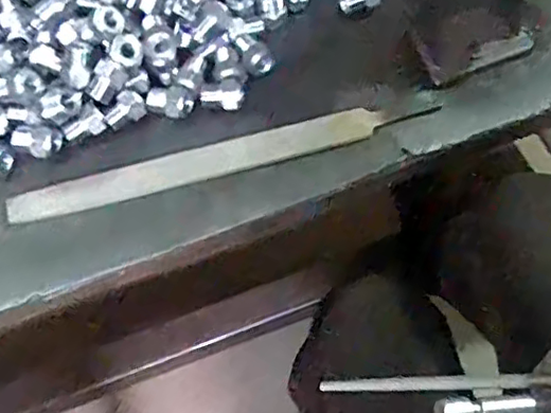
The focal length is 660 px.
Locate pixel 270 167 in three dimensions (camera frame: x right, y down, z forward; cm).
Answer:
(-0.3, -2.7, 45.2)

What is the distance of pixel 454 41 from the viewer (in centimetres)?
47.5

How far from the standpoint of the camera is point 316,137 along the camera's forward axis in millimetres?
456

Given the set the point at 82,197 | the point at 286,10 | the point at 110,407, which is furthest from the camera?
the point at 110,407

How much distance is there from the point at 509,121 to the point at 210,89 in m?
0.215

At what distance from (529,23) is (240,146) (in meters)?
0.234

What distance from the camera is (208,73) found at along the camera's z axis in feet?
1.564

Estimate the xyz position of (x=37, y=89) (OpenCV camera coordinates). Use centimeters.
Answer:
(-16.5, -8.1, 46.6)

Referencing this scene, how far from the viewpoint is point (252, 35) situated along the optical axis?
0.498 meters

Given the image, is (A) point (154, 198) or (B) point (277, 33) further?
(B) point (277, 33)

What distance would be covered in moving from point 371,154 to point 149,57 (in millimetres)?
169

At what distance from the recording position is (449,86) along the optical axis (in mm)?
470

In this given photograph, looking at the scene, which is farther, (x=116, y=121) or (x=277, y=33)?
(x=277, y=33)

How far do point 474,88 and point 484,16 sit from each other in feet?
0.176

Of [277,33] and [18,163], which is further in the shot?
[277,33]

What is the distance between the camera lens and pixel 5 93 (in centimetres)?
46.5

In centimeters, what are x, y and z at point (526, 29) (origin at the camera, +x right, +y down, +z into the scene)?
(18.6, -13.2, 47.9)

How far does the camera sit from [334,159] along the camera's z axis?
0.452 m

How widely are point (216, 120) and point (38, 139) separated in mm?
123

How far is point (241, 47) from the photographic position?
0.485 meters

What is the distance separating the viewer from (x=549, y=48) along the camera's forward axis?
1.582 feet

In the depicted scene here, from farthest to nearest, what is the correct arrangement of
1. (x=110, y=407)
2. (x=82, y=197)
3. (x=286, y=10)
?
(x=110, y=407), (x=286, y=10), (x=82, y=197)

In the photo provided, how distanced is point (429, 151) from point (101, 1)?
25.3 cm
